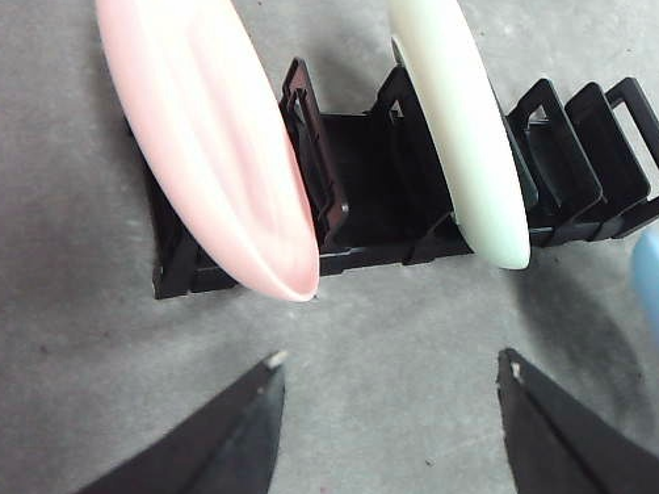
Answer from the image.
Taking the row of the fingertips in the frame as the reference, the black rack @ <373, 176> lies above it.
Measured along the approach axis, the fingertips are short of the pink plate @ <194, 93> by 7.9 in.
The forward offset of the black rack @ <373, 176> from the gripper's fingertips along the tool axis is 11.9 in.
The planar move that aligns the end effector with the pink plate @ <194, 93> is 4.0 in left and 1.1 in up.
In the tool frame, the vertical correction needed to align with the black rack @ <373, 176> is 1.7 in down.
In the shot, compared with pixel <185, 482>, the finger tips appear higher.
